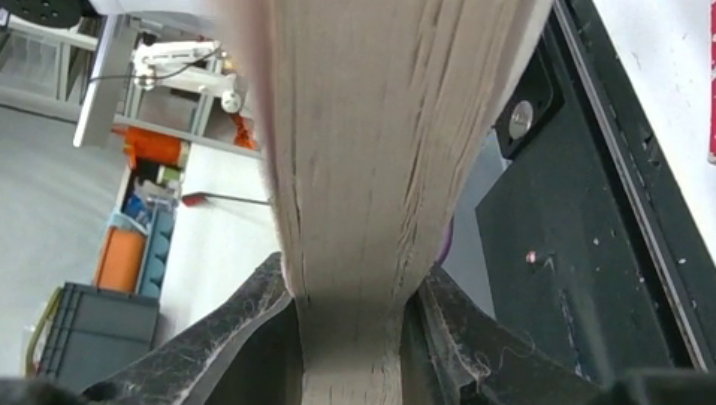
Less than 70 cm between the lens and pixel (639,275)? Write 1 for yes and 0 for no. 1
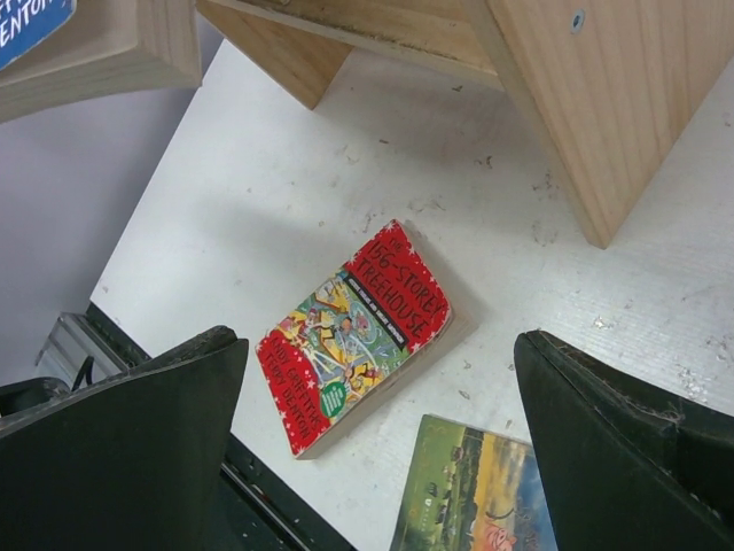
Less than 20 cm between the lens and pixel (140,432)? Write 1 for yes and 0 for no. 1
